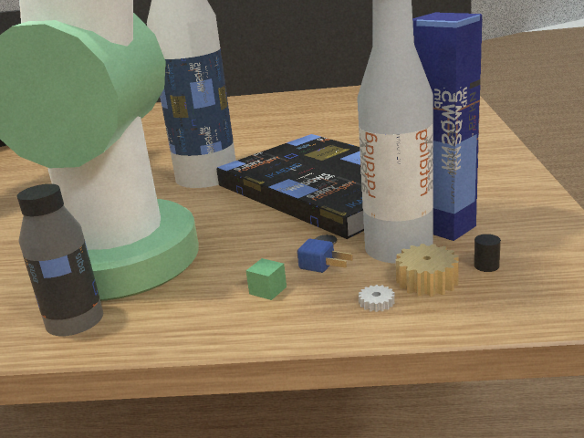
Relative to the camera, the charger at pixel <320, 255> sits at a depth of 536 mm.
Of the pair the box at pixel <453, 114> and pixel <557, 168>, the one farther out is pixel <557, 168>.
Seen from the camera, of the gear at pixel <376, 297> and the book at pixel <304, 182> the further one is the book.
